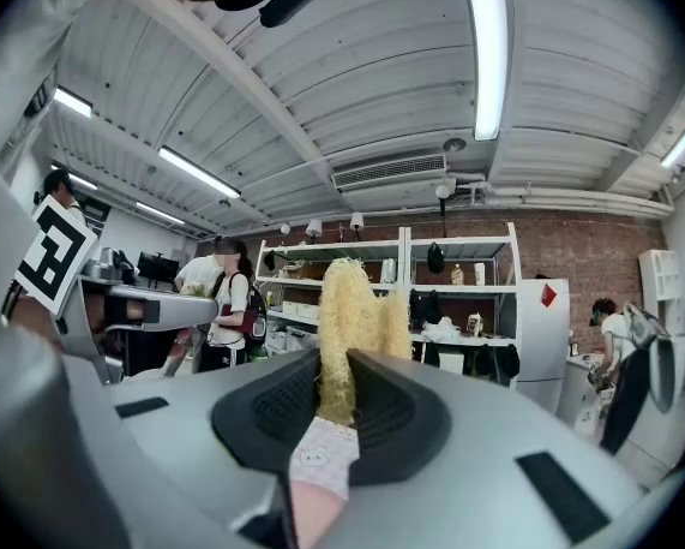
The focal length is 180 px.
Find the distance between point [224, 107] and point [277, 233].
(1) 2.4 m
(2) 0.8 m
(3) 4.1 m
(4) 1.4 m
1
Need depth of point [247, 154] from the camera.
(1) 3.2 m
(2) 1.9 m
2
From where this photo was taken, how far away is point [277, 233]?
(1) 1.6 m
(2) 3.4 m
2
